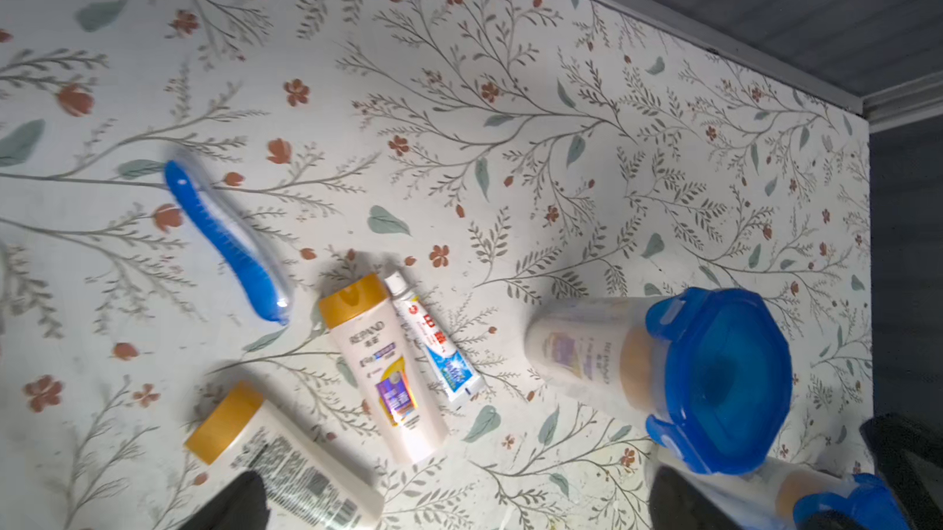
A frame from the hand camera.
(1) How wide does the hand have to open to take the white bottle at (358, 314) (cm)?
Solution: 3.7
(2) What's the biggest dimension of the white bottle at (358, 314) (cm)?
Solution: 11.8
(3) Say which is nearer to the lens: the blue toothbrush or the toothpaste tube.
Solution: blue toothbrush
